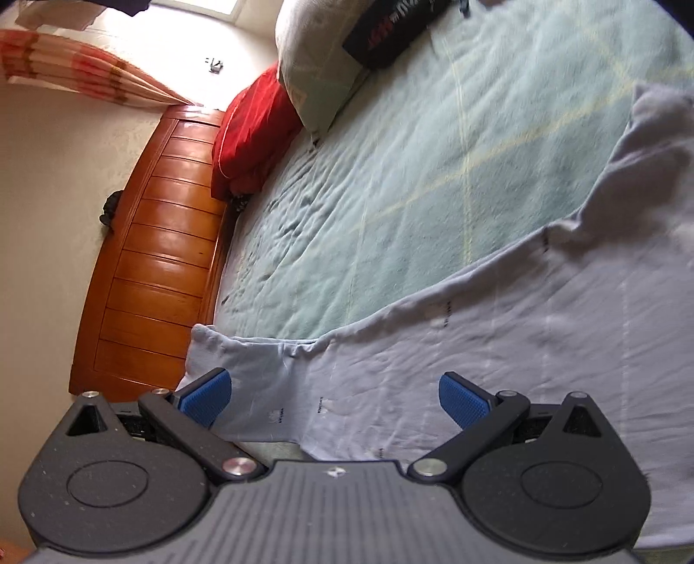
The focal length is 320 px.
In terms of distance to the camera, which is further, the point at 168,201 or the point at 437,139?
the point at 168,201

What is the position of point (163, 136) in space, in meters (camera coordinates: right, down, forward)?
(-0.859, -0.797, 1.280)

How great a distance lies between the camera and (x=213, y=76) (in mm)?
1601

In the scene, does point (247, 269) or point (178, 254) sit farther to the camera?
point (178, 254)

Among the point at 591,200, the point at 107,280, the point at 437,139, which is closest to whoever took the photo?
the point at 591,200

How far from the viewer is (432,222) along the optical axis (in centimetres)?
26.4

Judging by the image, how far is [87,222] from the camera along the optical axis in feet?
3.539

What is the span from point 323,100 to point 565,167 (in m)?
0.541

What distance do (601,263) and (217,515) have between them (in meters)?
0.189

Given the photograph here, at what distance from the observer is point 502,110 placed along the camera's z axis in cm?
20.8

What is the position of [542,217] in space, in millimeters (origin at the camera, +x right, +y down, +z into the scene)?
(129, -51, 169)

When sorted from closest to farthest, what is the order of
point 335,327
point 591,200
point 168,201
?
point 591,200
point 335,327
point 168,201

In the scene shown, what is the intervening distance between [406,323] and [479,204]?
110mm

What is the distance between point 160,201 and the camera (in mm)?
1206

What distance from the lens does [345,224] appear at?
0.416 m

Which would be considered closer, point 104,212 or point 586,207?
point 586,207

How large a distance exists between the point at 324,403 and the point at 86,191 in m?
1.498

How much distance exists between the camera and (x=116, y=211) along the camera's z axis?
1122 millimetres

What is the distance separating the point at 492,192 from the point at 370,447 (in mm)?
225

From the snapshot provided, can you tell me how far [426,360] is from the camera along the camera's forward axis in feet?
0.743

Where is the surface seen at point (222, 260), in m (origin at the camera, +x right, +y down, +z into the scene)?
(-0.473, -0.158, 1.266)

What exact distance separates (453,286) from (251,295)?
22.42 inches

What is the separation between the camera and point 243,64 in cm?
173.0
